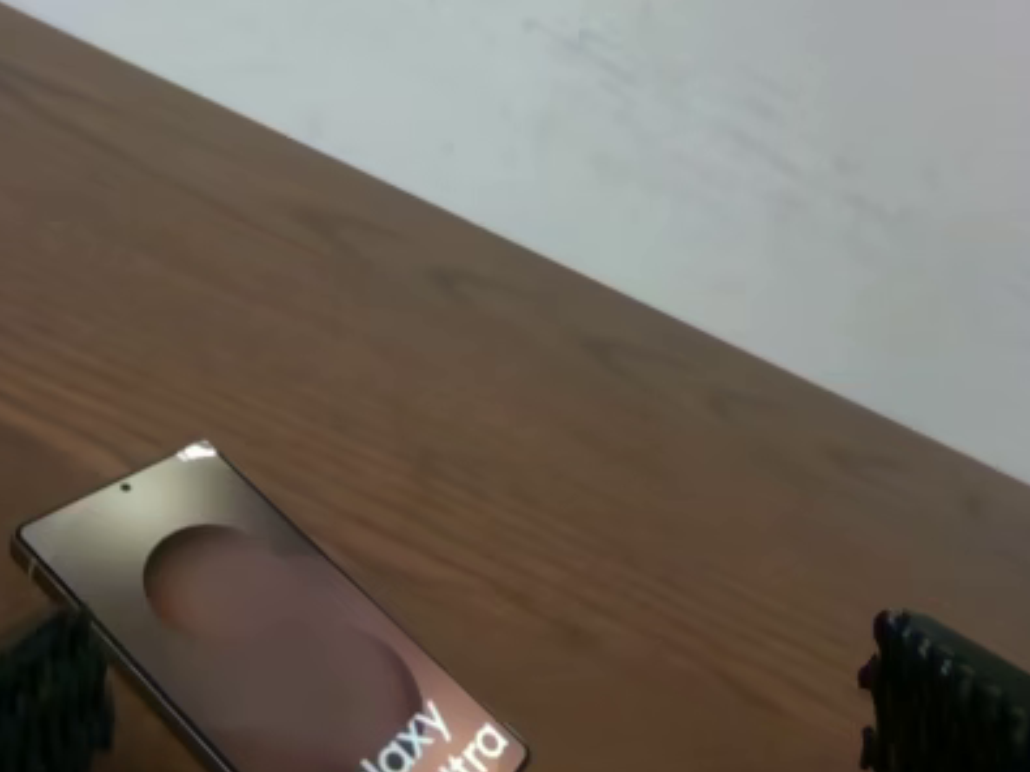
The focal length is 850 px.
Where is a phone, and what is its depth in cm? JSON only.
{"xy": [319, 710], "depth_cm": 25.3}
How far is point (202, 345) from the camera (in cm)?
37.2
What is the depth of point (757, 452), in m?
0.55
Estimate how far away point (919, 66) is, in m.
0.57
